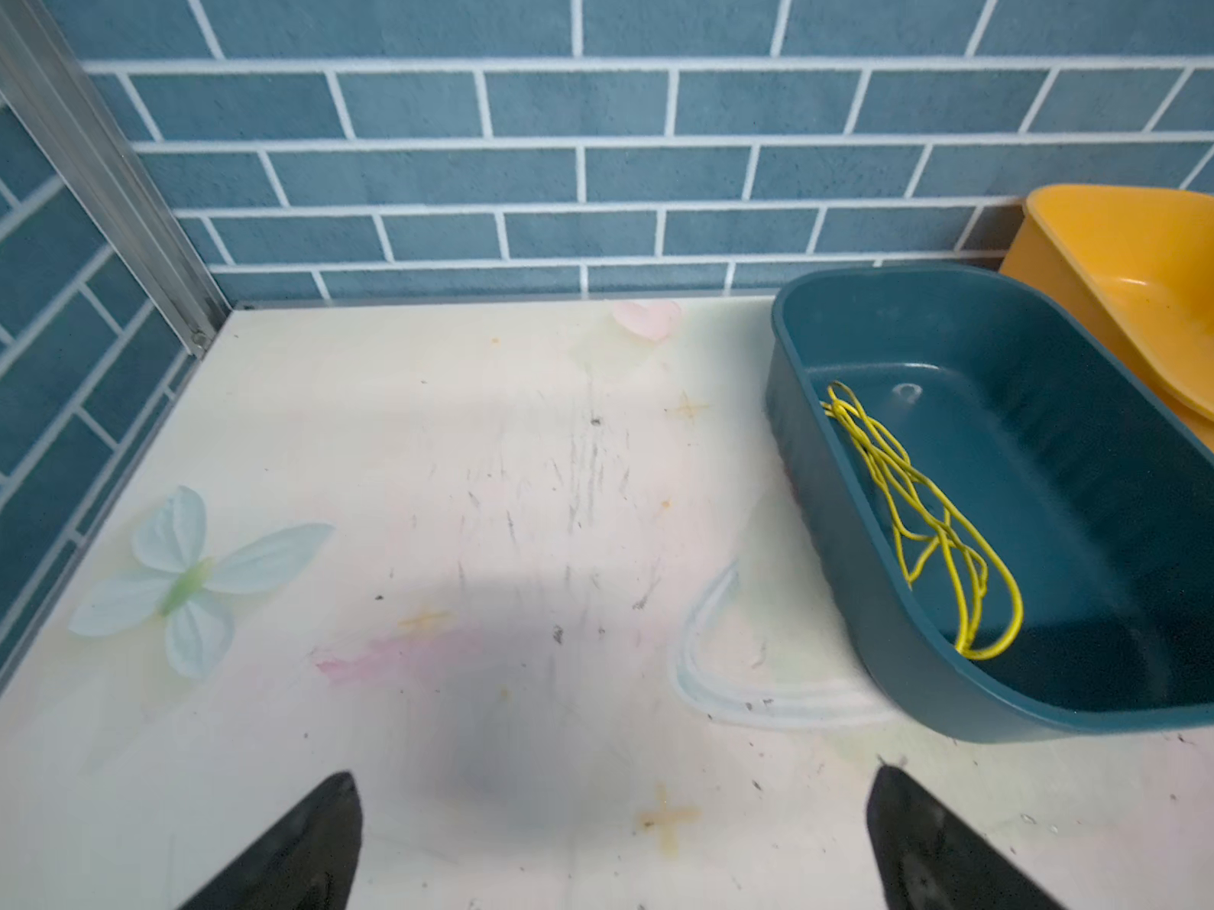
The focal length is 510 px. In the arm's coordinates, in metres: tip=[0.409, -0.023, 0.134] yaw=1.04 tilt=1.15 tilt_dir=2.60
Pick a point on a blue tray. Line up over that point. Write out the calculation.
Blue tray: pixel (1192, 621)
Where the gripper would land: (598, 869)
Gap right in the picture ≈ 0.258 m
Gap up in the picture ≈ 0.078 m
Picture right, in the arm's axes = (cos(yaw), sin(yaw)) = (cos(1.04), sin(1.04)) = (0.506, 0.862)
Picture up, in the arm's axes = (-sin(yaw), cos(yaw)) = (-0.862, 0.506)
Move = gap right × picture right + gap up × picture up = 0.258 × (0.506, 0.862) + 0.078 × (-0.862, 0.506) = (0.063, 0.262) m
Goal = tip + move = (0.409, -0.023) + (0.063, 0.262) = (0.472, 0.239) m
Length of the move = √(0.063² + 0.262²) = 0.269 m
Lined up before the move (within 0.02 m)? 0.269 ≥ 0.02, so no
